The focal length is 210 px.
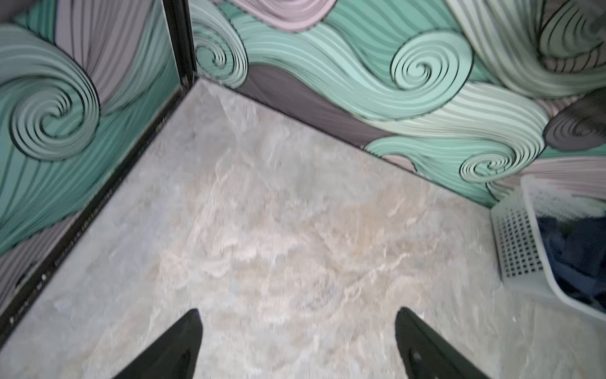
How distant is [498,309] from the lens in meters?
0.450

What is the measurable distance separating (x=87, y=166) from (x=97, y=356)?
0.252m

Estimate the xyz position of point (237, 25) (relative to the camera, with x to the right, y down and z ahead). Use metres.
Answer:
(-0.115, -0.293, 0.396)

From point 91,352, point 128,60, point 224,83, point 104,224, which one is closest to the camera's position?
point 91,352

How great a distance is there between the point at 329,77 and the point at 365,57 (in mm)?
76

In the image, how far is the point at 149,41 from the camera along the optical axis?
0.360 meters

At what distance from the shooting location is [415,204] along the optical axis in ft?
1.641

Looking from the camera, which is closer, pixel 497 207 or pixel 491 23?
pixel 491 23

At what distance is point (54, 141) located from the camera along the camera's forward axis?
27.3 centimetres

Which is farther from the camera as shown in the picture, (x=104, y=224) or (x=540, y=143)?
(x=540, y=143)

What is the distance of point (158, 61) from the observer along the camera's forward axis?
399mm

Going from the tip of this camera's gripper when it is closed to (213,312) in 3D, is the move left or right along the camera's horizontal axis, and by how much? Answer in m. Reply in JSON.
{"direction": "left", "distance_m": 0.122}

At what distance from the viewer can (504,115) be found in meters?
0.403

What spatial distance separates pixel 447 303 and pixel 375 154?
1.122 feet

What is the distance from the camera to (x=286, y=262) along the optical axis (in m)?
0.361

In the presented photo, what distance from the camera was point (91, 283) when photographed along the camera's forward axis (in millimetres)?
278

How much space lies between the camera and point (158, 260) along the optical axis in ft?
1.015

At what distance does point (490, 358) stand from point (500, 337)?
0.053 m

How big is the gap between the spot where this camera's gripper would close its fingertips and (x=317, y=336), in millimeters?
284

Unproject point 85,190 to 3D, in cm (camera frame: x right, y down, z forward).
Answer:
(-34.5, -0.5, 34.2)

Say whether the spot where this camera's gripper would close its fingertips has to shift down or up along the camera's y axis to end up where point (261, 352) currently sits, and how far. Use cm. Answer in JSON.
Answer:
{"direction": "down", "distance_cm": 16.1}

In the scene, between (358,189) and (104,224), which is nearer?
(104,224)

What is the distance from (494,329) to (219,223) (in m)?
0.573

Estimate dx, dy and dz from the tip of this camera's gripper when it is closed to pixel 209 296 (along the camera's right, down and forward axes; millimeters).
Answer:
(-131, 90, 215)

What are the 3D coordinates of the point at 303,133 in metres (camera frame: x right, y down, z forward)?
(0.010, -0.128, 0.485)

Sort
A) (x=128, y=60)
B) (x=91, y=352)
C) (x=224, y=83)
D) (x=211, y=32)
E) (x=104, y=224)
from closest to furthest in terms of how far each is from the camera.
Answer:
(x=91, y=352) < (x=104, y=224) < (x=128, y=60) < (x=211, y=32) < (x=224, y=83)

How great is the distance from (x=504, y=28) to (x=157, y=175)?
1.886ft
